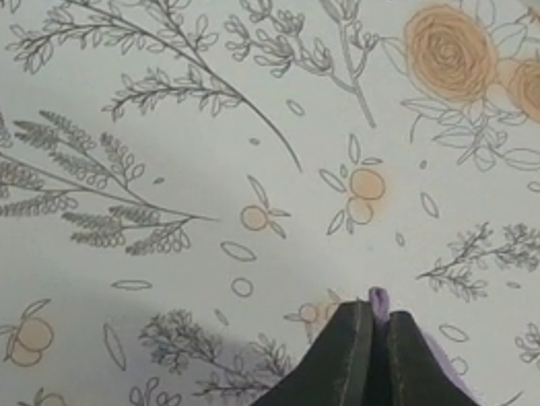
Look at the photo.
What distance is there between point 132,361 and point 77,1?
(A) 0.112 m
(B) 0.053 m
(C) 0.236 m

A

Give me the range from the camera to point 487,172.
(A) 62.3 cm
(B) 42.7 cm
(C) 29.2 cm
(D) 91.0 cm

C

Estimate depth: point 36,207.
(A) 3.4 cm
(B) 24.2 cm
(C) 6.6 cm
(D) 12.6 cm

B

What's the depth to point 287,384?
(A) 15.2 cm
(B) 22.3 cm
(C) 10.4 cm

C

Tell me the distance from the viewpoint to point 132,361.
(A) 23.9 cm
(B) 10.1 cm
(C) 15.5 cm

A

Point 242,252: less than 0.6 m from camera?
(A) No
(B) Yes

B

